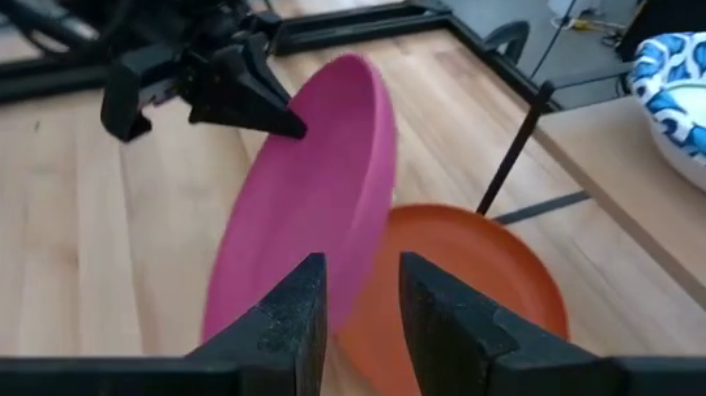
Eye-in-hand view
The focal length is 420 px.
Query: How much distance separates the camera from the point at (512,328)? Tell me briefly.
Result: The depth is 6.9 centimeters.
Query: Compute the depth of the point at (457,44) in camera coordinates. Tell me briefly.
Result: Around 68.6 centimeters.
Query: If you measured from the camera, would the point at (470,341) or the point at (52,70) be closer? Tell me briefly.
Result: The point at (470,341) is nearer the lens.
